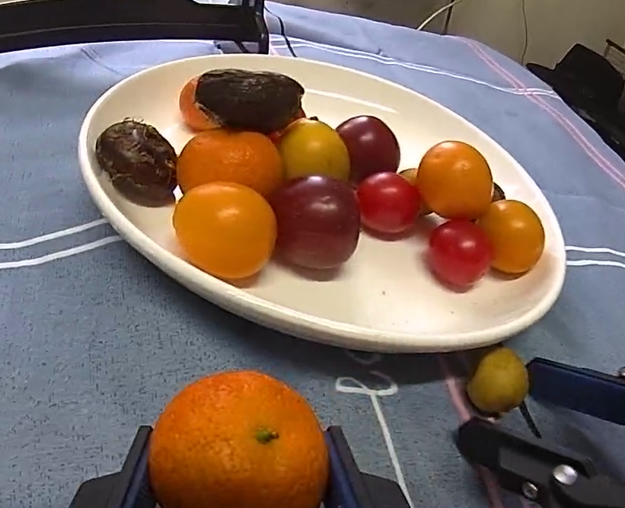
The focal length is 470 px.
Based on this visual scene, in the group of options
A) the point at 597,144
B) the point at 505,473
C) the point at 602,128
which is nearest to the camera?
the point at 505,473

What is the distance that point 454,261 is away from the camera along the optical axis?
8.00 inches

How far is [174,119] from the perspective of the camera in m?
0.260

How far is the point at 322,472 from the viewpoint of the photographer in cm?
9.8

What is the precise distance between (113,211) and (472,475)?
16.1 cm

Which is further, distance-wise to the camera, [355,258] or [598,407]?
[355,258]

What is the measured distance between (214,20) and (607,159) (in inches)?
17.13

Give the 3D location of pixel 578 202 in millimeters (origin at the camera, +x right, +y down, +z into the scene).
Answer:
(224, -50, 348)

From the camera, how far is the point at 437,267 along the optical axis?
0.209m

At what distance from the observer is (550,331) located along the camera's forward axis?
0.220 metres

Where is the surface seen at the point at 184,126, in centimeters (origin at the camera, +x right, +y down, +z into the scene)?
(-7.2, -7.7, 26.1)

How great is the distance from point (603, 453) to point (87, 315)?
0.231 metres

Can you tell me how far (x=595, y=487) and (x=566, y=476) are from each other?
1.0 centimetres

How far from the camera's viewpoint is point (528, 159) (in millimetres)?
382

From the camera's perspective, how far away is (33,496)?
106 mm

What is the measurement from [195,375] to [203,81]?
4.81 inches

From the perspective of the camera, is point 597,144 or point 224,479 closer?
point 224,479

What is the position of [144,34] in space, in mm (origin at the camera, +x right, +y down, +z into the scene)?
(-124, -179, 327)

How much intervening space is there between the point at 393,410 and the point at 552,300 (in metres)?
0.085

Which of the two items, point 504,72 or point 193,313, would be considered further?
point 504,72

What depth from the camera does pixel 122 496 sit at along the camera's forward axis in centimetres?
7.6

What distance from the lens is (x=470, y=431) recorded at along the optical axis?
0.490 ft

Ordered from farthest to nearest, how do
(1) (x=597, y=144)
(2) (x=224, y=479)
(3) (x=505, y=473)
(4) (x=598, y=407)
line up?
(1) (x=597, y=144), (4) (x=598, y=407), (3) (x=505, y=473), (2) (x=224, y=479)
